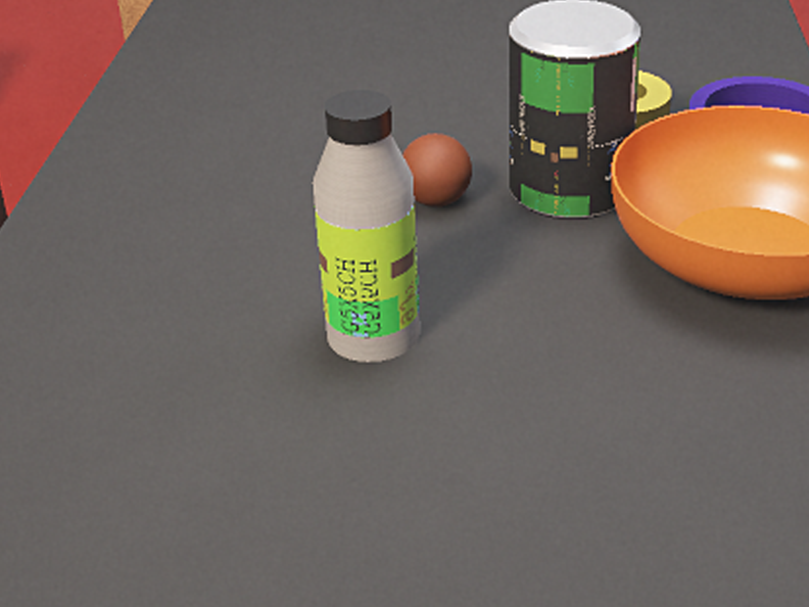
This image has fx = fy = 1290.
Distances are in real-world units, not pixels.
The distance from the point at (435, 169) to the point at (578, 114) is 9 cm.
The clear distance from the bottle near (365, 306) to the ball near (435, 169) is 9 cm.
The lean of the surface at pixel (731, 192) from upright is 59°.
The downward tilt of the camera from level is 36°.
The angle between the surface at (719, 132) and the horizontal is 77°.
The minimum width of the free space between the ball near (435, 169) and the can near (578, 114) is 2 cm.
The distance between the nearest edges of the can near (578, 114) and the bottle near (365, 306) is 11 cm.
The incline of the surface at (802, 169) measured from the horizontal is 50°.
